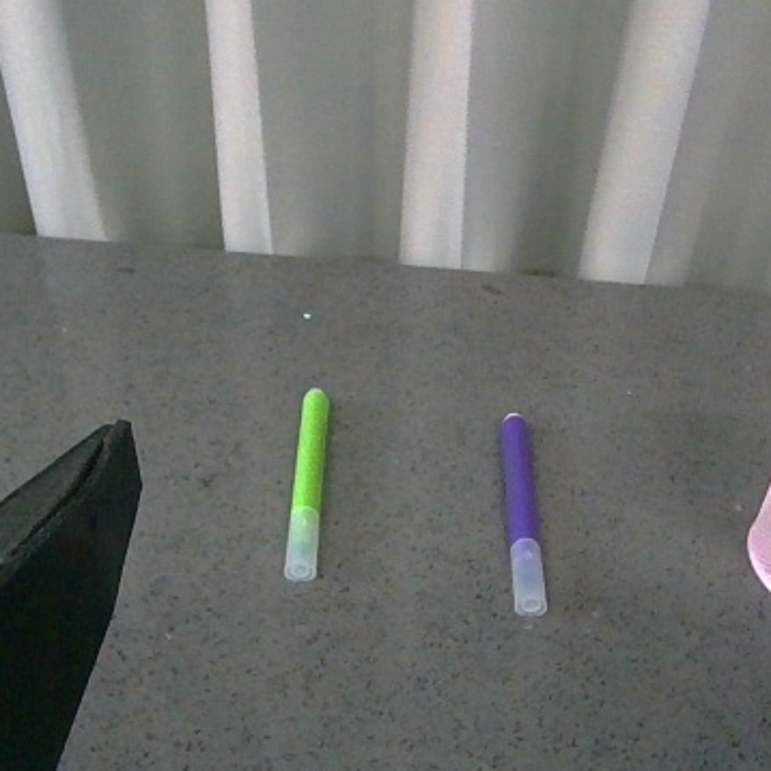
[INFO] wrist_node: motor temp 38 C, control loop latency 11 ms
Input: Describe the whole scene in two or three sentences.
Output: Two capped markers, one bright green and one purple, lie apart on a speckled grey surface. Behind them hangs a pale, pleated curtain-like backdrop. A dark gripper finger shows at the left edge, and part of a pink object peeks in at the right.
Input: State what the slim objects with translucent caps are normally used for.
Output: Drawing or colouring
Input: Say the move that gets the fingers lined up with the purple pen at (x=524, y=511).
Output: 2.3 inches right / 10.5 inches down
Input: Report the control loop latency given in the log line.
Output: 11 ms
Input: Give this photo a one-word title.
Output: Markers
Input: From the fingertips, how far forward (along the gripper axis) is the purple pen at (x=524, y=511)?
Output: ~10.2 inches
